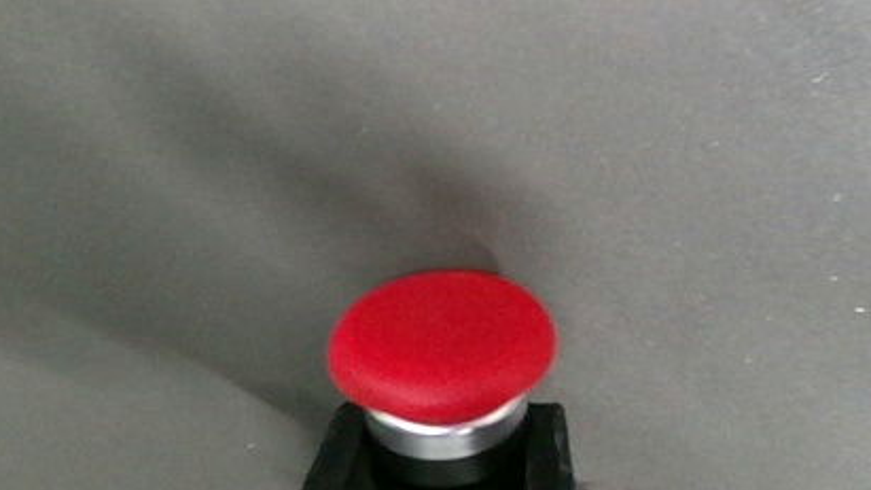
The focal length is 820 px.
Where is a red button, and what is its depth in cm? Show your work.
Pixel: (435, 348)
Edge pixels: (329, 348), (554, 348)
Size in the image = 554 − 329 = 225 px
Actual size ≈ 3.8 cm
Depth = focal length × actual size ÷ size in the image = 820 × 3.8 ÷ 225 = 13.8 cm
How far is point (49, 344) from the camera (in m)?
0.166
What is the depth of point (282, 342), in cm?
16.5
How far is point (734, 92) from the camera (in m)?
0.141
